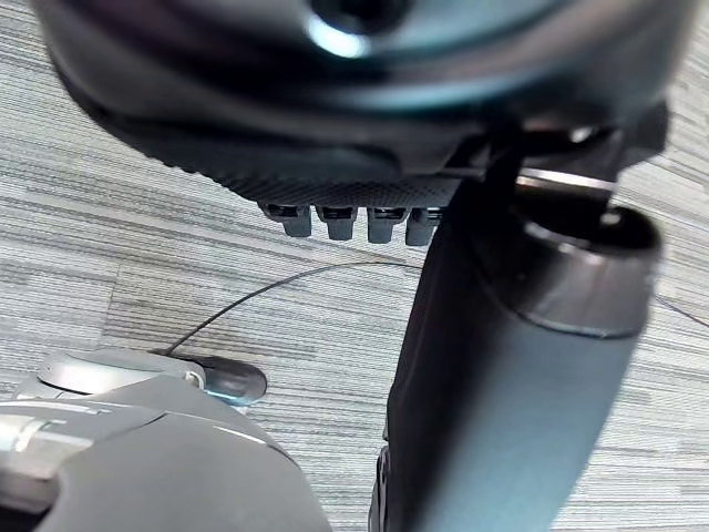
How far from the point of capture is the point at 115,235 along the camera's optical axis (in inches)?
19.93

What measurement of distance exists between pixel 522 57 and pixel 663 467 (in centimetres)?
116.5

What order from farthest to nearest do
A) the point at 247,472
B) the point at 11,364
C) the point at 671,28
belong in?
the point at 11,364, the point at 247,472, the point at 671,28

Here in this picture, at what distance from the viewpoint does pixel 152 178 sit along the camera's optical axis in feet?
1.70

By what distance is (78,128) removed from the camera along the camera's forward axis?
0.50 m

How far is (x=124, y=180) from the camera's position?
1.676 ft

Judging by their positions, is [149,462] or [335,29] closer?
[335,29]

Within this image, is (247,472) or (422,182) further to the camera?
(247,472)

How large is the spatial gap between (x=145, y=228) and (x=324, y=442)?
1.509ft

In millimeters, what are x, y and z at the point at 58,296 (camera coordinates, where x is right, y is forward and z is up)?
(-458, 484, -20)

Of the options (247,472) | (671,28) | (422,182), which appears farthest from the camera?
(247,472)

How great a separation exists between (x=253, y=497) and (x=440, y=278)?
13.4 centimetres

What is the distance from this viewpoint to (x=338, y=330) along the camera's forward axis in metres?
0.59

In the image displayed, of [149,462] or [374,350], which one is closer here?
[149,462]

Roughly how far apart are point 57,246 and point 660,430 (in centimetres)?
131.9

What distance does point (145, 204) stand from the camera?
1.698ft

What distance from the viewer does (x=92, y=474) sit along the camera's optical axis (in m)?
0.12

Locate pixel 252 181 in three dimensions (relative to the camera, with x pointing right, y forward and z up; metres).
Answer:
(-0.024, 0.067, 0.021)

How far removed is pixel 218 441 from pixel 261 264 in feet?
1.49

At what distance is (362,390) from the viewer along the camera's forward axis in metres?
0.60

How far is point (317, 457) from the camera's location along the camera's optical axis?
1.887 feet

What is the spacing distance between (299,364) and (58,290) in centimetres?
37.4

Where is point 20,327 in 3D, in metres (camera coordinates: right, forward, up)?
(-0.501, 0.467, -0.064)
